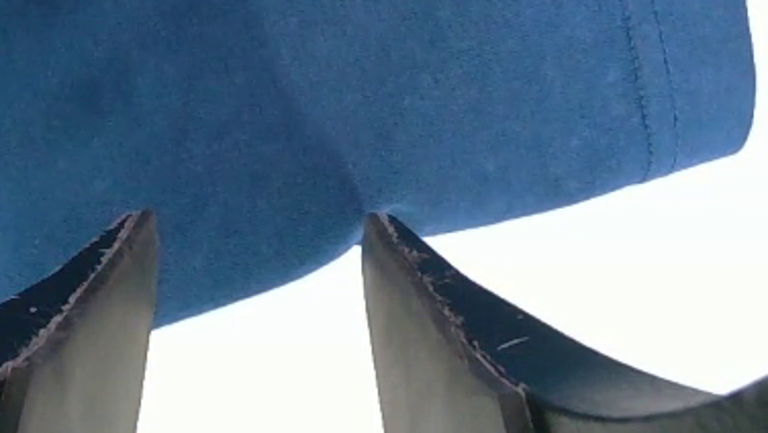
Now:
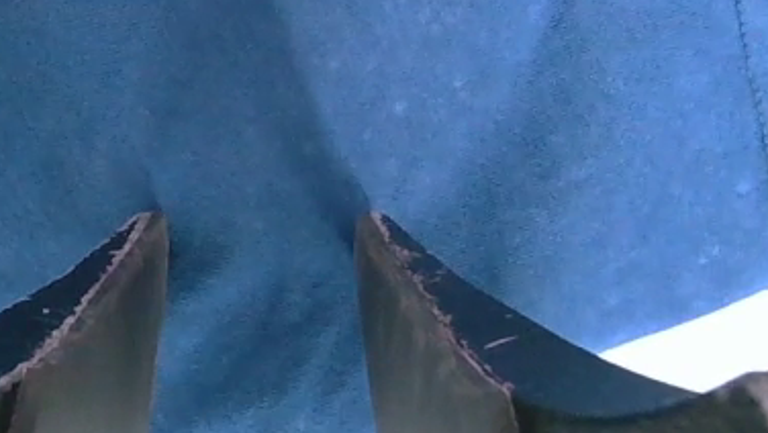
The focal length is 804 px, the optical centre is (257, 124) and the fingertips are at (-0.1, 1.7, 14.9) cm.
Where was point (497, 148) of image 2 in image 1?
[392, 17]
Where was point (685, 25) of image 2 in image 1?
out of view
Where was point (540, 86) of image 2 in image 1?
out of view
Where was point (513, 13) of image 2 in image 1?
out of view
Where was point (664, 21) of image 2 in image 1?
out of view
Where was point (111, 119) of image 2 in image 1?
out of view
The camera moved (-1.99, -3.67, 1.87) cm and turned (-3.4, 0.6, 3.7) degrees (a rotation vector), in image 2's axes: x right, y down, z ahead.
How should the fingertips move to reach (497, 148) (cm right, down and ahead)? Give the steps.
In image 1: (392, 17)
Lens distortion: small
With the camera's turn undone = (392, 17) rotated by (3.4, -0.6, -3.7) degrees = (376, -40)
Disparity in y = -40 - 148 = -188 px
Pixels from centre = -40 - 124 = -164 px
Depth = (focal length * move down - pixels from centre * move ahead) / disparity = (804 * (-3.67) - (-164) * 1.87) / (-188) = (-2950.68 - (-306.68)) / (-188) = -2644 / (-188) = 14.1 cm
Right of the camera = (x - centre x) * depth / focal length = (497 - 257) * 14.1 / 804 = 4.2 cm
Down from the camera = (y - centre y) * depth / focal length = (148 - 124) * 14.1 / 804 = 0.4 cm
From the fingertips = (right, down, depth) - fingertips = (4.2, 0.4, 14.1) - (-0.1, 1.7, 14.9) = (4.3, -1.3, -0.8) cm
If I closed now, would that point be between the fingertips? maybe
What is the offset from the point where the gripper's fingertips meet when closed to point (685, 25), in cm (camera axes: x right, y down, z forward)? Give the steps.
In image 1: out of view, so can't triangulate
Estimated depth ≈ 13.9 cm
Right of the camera = (x - centre x) * depth / focal length = (685 - 257) * 13.9 / 804 = 7.4 cm
Down from the camera = (y - centre y) * depth / focal length = (25 - 124) * 13.9 / 804 = -1.7 cm
From the fingertips = (right, down, depth) - fingertips = (7.4, -1.7, 13.9) - (-0.1, 1.7, 14.9) = (7.5, -3.4, -1.0) cm
If I closed now, would that point be between the fingertips? no
